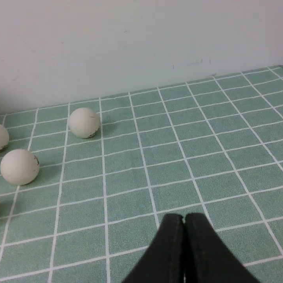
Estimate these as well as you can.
In three-dimensional space, how far apart are the balls at (19, 167) and the spot at (57, 101)?
21.1 cm
When you look at this picture and think about how far things are from the camera, which would you say is nearer, the spot at (233, 210) or the balls at (19, 167)?
The spot at (233, 210)
Find the real distance, not the image one, between the spot at (193, 84) and the spot at (159, 205).
28.6 cm
Could you estimate how far the spot at (109, 90) is from the camera?
59.2 cm
